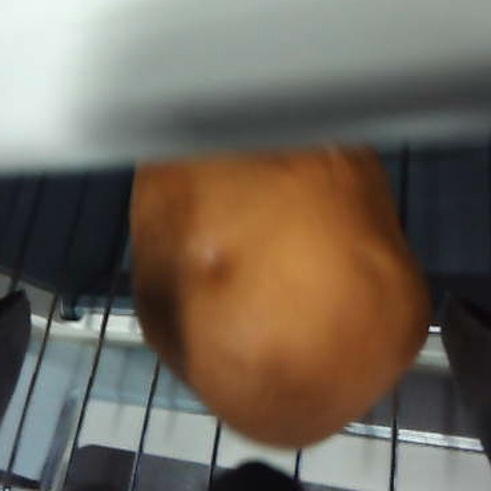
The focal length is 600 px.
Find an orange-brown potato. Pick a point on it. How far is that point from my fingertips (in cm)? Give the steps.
Where the fingertips would meet: at (247, 306), depth ~ 13.4 cm
Orange-brown potato: at (282, 298), depth ~ 10.6 cm
Forward = object depth - fingertip depth = 10.6 - 13.4 = -2.8 cm
Right of the fingertips ~ 0.6 cm
Down from the fingertips ~ -0.7 cm
Distance = sqrt(forward**2 + right**2 + down**2) = sqrt((-2.8)**2 + 0.6**2 + (-0.7)**2) = 2.9 cm
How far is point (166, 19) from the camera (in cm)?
5.3
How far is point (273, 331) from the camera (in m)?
0.10
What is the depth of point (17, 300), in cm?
12.0
